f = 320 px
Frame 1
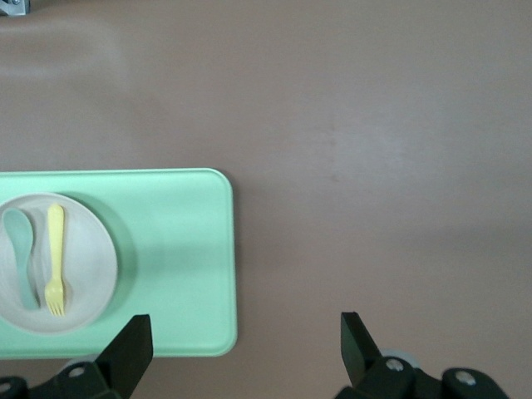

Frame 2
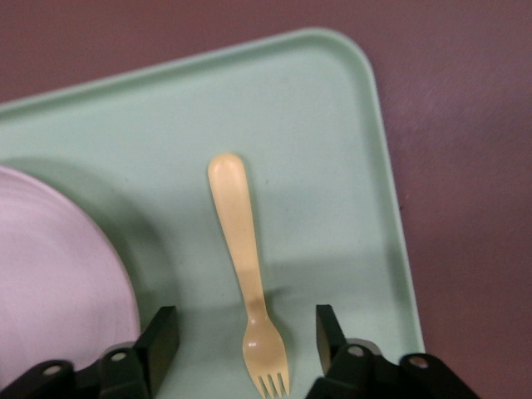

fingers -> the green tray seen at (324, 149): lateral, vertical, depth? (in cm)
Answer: right by 4.4, then up by 8.6, then forward by 3.5
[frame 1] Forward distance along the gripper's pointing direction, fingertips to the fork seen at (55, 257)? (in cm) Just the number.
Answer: 27.8
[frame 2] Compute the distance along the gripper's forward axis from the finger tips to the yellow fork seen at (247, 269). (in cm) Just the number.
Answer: 3.2
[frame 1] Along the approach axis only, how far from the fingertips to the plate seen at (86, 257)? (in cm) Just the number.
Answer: 28.2
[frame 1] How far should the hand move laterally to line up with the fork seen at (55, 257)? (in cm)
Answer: left by 28.3
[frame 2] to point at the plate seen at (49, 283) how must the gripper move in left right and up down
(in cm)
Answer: left by 12.7, then up by 0.3
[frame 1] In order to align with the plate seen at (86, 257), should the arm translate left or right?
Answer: left
